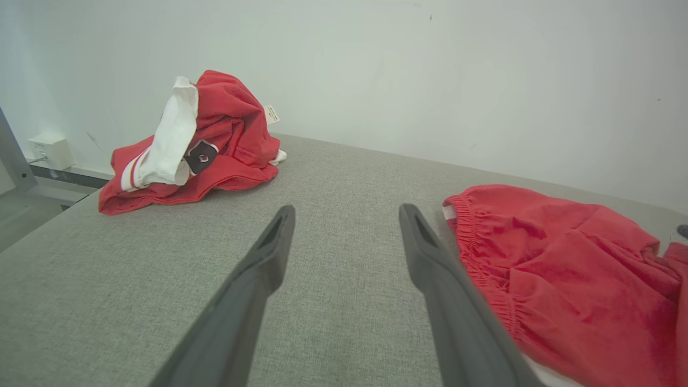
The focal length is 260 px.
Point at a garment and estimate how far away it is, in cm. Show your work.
Position in the image: (211, 149)
Edge pixels: (111, 157), (266, 120)
Size in the image = sqrt((266 - 111)**2 + (157 - 120)**2) = 159 px
True size ~ 16.9 cm
Distance = focal length * true size / size in the image = 260 * 16.9 / 159 = 27.6 cm
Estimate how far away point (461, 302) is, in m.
0.06
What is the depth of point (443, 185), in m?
0.39
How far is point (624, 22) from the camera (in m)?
0.48
